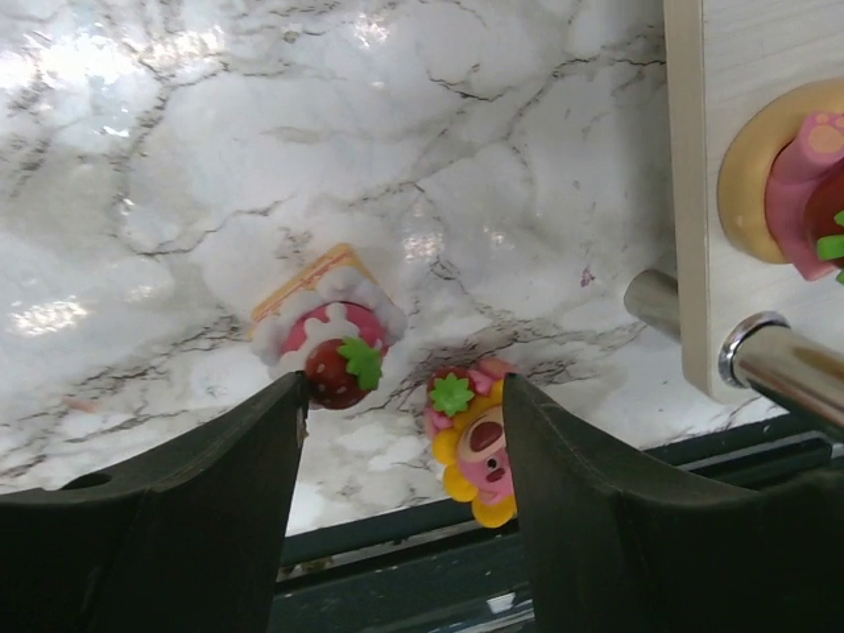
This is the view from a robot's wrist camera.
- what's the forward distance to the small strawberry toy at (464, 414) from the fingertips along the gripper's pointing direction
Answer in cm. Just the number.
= 2.7
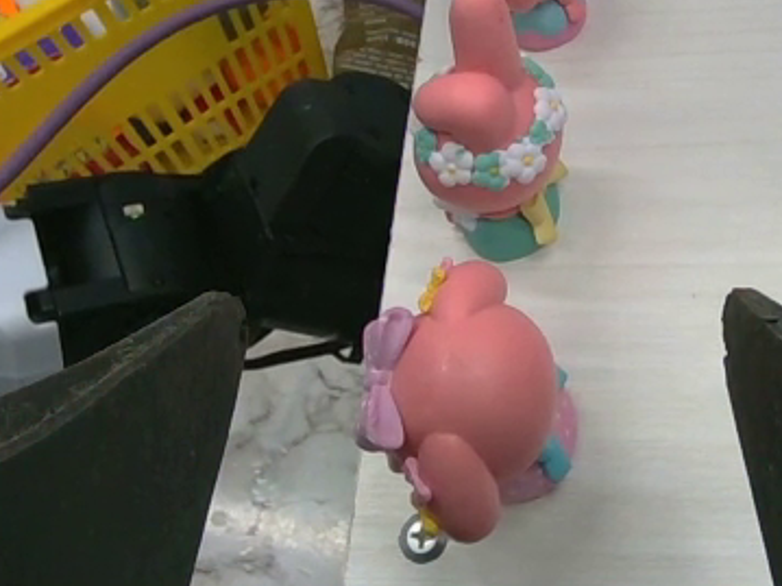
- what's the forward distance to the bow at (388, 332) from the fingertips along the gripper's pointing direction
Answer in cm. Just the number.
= 1.4
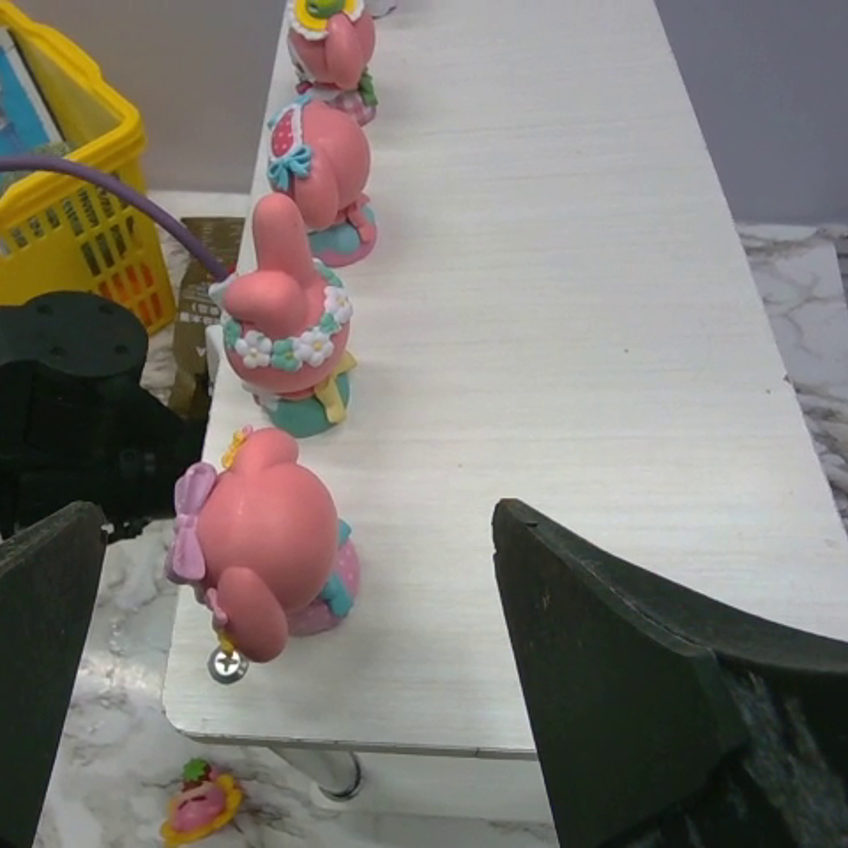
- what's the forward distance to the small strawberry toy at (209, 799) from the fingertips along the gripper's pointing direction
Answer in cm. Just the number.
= 2.5
